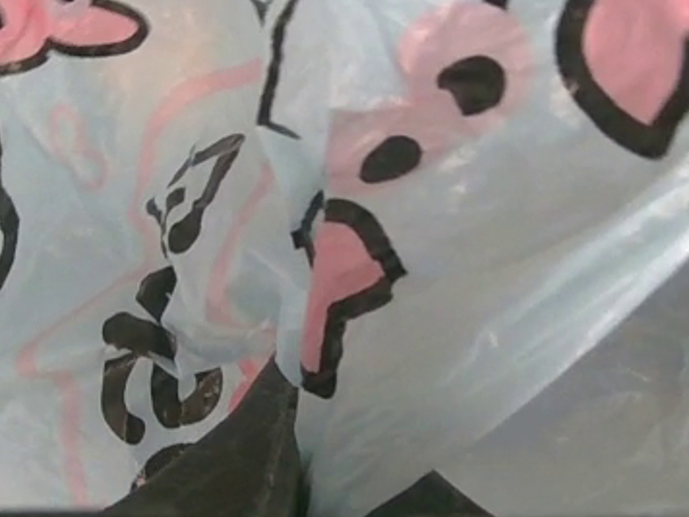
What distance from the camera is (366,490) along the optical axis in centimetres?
8.8

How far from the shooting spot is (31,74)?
0.32 metres

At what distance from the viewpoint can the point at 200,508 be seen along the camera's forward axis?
7.9 cm

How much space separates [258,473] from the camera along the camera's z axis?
8.8 centimetres

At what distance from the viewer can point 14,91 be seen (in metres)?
0.32

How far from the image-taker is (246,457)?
9.3 cm

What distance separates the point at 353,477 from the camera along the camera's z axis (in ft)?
0.30

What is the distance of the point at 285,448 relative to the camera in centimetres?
9.8
